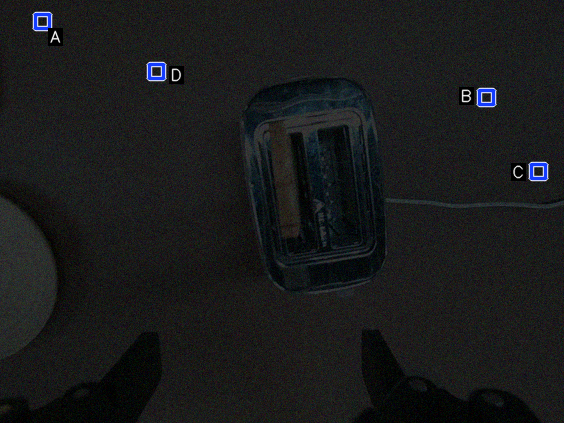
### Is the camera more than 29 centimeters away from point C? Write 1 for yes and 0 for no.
1

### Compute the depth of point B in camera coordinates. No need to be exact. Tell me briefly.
55 centimeters.

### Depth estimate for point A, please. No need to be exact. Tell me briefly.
Around 51 centimeters.

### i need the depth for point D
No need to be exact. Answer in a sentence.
I'd estimate 52 centimeters.

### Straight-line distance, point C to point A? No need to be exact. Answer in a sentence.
That's roughly 82 centimeters.

